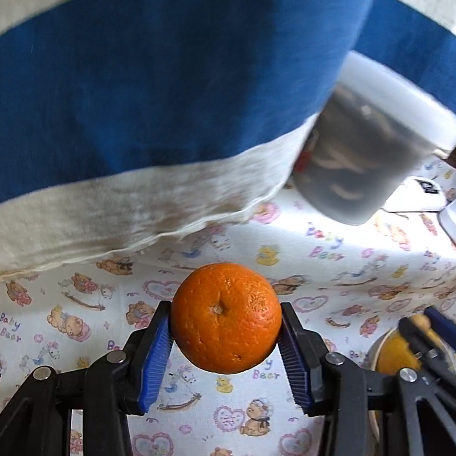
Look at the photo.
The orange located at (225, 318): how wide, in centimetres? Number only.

4.4

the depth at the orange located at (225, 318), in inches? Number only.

3.8

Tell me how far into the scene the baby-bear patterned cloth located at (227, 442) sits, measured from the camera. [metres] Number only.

0.179

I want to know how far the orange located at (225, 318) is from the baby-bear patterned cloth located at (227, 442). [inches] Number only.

6.7

